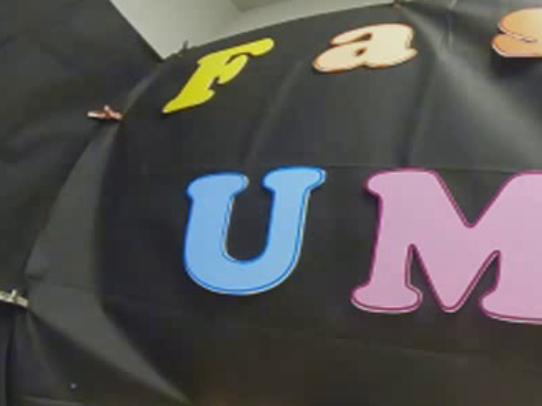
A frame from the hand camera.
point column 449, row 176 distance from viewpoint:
84cm
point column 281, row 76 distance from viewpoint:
124cm
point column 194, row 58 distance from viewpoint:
159cm
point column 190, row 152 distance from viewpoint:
130cm
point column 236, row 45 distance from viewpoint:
147cm
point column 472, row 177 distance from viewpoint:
81cm
